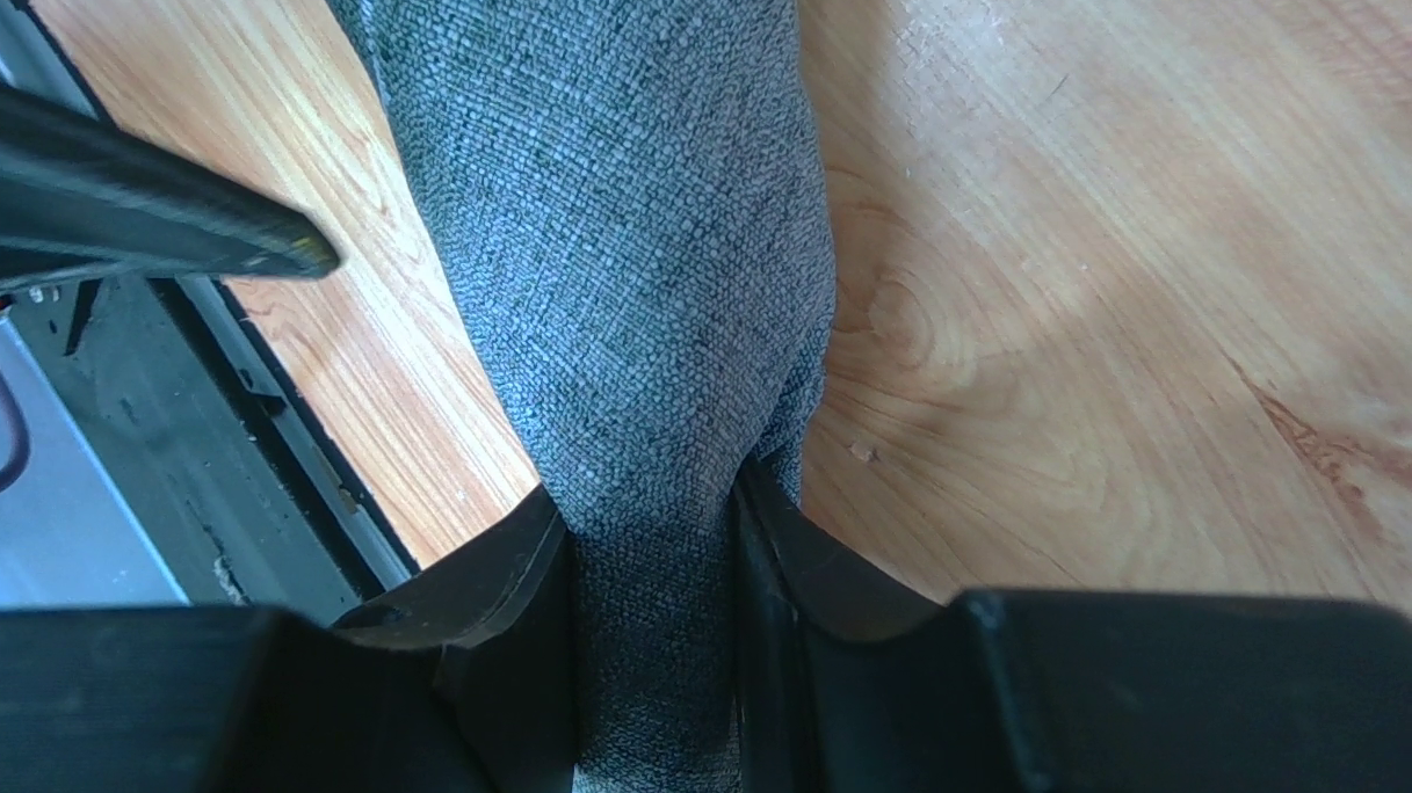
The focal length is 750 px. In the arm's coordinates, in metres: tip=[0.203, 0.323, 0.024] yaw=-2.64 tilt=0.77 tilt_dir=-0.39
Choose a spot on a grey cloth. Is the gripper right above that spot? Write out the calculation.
Grey cloth: at (594, 100)
Spot straight below the gripper: (688, 451)
Gap right in the picture ≈ 0.016 m (measured parallel to the ground, though from here the point appears left of the landing spot)
Gap up in the picture ≈ 0.068 m
Picture right, in the arm's axes = (cos(yaw), sin(yaw)) = (cos(-2.64), sin(-2.64)) = (-0.877, -0.481)
Picture up, in the arm's axes = (-sin(yaw), cos(yaw)) = (0.481, -0.877)
Move = gap right × picture right + gap up × picture up = 0.016 × (-0.877, -0.481) + 0.068 × (0.481, -0.877) = (0.019, -0.067) m
New position = tip + move = (0.203, 0.323) + (0.019, -0.067) = (0.222, 0.256) m
Length of the move = √(0.019² + (-0.067)²) = 0.070 m
Lined up (within 0.02 m)? 0.070 ≥ 0.02, so no
